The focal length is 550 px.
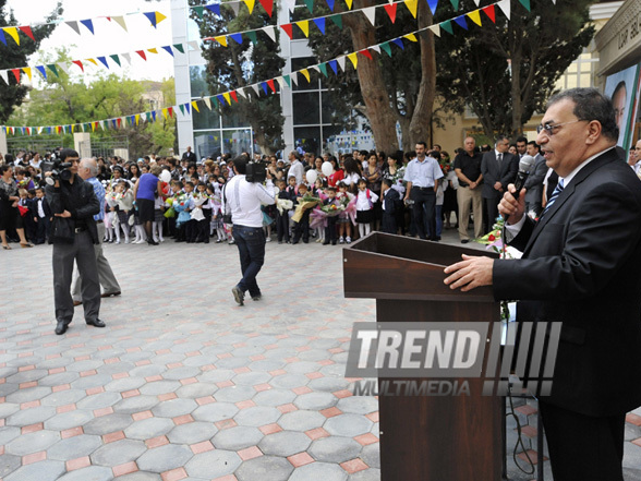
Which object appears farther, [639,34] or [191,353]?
[639,34]

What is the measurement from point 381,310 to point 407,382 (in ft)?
1.13

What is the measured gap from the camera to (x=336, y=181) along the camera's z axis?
1304 cm

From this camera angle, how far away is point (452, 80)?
66.5 ft

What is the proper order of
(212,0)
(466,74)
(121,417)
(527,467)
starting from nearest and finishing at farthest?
1. (527,467)
2. (121,417)
3. (466,74)
4. (212,0)

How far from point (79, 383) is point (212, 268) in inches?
202

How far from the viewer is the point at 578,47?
19012 millimetres

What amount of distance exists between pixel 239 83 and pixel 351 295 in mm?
23765

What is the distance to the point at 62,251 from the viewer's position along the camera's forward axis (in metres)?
6.22

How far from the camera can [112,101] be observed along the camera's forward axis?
43.2 meters

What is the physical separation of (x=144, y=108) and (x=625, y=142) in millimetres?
40286

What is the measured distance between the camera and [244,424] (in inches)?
155

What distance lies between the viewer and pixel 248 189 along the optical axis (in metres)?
7.08

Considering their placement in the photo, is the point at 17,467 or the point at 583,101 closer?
the point at 583,101

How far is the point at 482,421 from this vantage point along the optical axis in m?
2.30

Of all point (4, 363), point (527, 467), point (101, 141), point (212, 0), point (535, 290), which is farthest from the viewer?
point (101, 141)

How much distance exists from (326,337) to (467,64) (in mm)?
16297

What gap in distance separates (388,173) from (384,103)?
273cm

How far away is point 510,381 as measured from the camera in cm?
371

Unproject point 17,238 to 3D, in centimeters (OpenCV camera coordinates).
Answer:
(-804, -6, 1456)

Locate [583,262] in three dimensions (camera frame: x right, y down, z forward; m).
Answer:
(0.90, 0.07, 1.92)

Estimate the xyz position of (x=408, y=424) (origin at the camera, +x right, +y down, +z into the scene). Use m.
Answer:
(0.37, 0.79, 2.38)

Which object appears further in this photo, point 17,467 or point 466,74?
point 466,74
